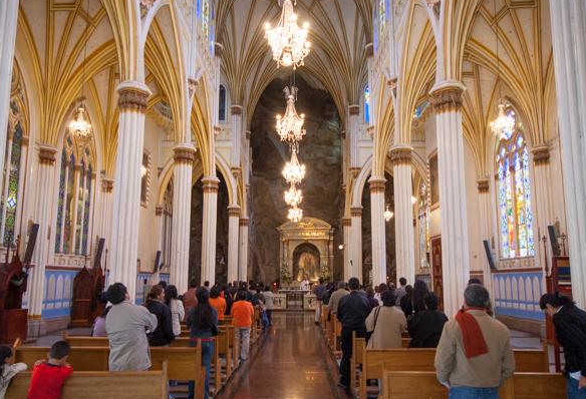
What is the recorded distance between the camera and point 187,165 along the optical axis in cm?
1450

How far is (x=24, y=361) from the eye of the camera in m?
4.97

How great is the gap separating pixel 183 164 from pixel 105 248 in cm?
607

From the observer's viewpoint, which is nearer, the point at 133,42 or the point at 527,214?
the point at 133,42

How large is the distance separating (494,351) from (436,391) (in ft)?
2.48

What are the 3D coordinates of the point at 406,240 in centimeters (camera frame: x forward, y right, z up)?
(1336, 331, -123)

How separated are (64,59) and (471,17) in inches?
469

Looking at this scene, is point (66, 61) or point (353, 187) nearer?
point (66, 61)

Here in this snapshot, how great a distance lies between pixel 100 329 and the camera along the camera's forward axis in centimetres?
595

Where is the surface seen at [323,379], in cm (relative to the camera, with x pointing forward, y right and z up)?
(739, 51, -304)

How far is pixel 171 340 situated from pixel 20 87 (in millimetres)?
12029

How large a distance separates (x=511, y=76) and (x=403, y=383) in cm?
1446

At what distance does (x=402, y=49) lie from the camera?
13.5m

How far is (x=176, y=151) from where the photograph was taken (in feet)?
46.7

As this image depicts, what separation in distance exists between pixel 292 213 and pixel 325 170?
397 inches

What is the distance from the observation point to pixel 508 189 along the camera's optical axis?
17.5 meters

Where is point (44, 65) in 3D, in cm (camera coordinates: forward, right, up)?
(1420, -787, 420)

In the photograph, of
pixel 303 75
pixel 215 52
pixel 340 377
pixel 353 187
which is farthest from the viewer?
pixel 303 75

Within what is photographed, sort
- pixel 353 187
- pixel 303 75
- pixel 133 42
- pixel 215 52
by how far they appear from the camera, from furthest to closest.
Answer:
pixel 303 75 → pixel 353 187 → pixel 215 52 → pixel 133 42

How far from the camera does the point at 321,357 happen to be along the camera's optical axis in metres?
9.68

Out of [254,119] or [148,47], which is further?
[254,119]

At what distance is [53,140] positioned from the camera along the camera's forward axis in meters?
14.8

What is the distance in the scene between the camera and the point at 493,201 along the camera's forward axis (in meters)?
18.3
